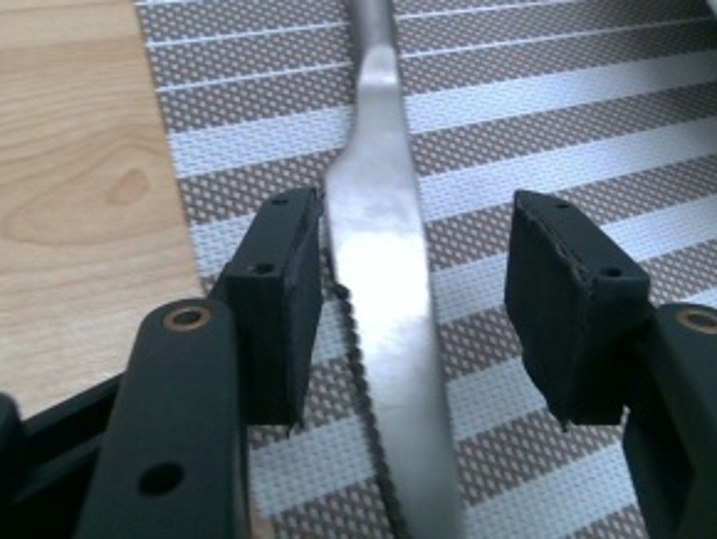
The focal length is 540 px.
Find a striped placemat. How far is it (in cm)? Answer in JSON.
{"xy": [599, 132], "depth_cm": 14.3}
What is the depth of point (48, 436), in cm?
6.2
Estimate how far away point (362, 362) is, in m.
0.103
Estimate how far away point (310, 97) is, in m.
0.129
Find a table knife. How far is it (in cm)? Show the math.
Pixel: (389, 253)
Edge pixels: (333, 252), (424, 239)
Size in the image = √((424 − 333)² + (252 − 239)²) = 92 px
Actual size ≈ 2.0 cm
Depth = focal length × actual size / size in the image = 540 × 2.0 / 92 = 11.7 cm
